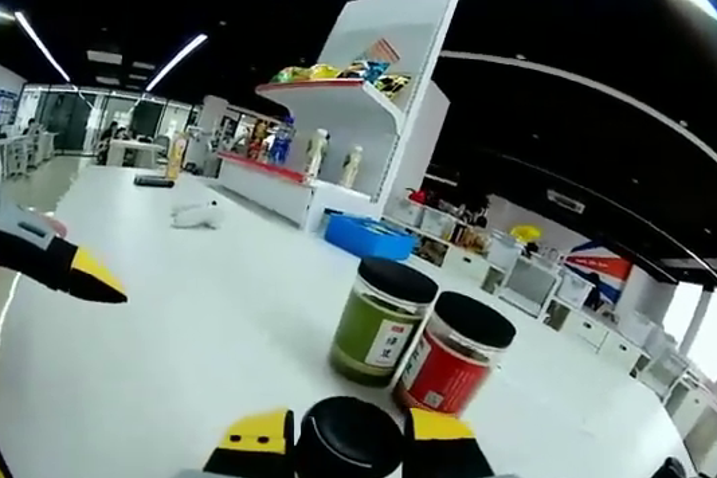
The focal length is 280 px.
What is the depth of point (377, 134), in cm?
104.7
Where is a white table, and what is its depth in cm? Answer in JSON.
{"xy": [163, 355], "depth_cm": 21.7}
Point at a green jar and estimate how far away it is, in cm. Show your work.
Pixel: (377, 322)
Opposite edges: (345, 304), (412, 339)
Apparent size = √((412 − 345)² + (339 − 304)²) = 76 px
Physical size ≈ 7.5 cm
Distance from the camera = focal length × physical size ÷ apparent size = 280 × 7.5 ÷ 76 = 27.6 cm
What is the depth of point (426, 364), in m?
0.244
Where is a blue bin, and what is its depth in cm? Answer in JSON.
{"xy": [368, 236], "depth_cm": 79.0}
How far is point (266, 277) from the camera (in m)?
0.468
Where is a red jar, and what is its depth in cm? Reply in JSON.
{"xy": [454, 355], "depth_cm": 22.6}
